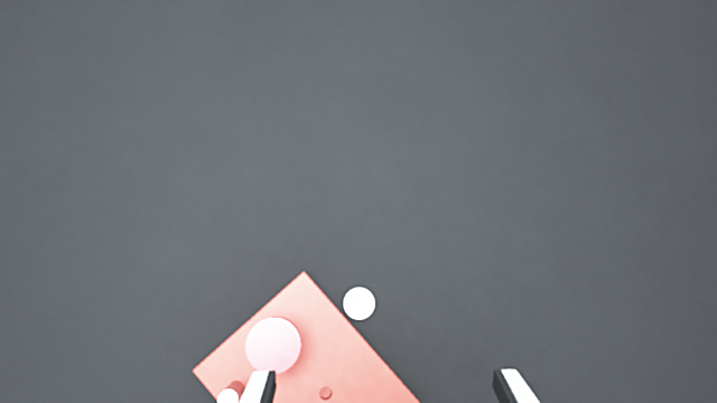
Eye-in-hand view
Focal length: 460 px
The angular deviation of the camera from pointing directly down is 15 deg.
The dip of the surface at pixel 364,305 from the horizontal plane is 0 deg.
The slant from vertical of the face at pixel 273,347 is 90 deg.
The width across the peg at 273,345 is 3 centimetres.
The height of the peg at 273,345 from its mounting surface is 3 centimetres.
